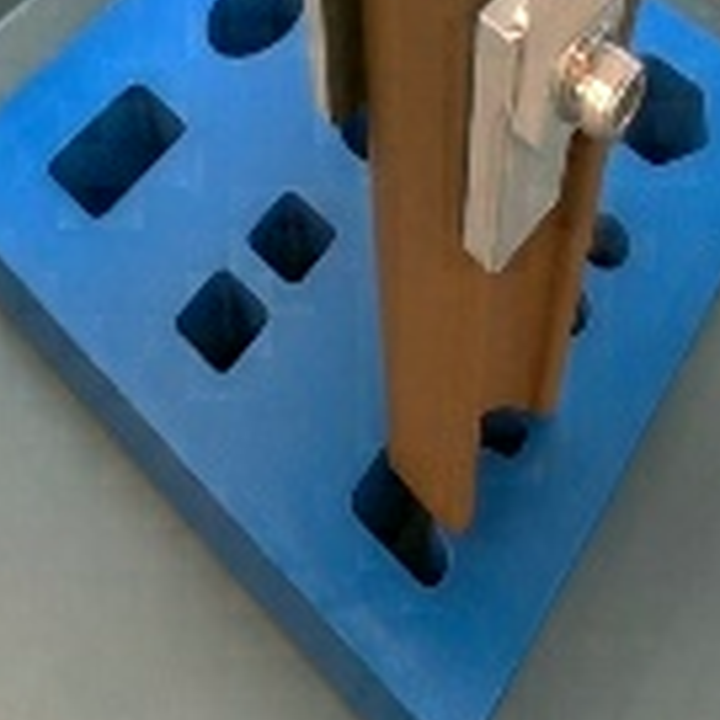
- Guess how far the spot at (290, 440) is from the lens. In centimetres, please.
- It's 25.1 cm away.
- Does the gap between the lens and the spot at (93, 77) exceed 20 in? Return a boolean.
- False
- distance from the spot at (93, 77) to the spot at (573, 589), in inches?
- I get 8.7 in.
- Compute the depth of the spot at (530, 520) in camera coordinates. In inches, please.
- 9.5 in from the camera.
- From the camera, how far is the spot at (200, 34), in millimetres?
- Estimated at 317 mm.
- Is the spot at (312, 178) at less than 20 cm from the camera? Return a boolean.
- False
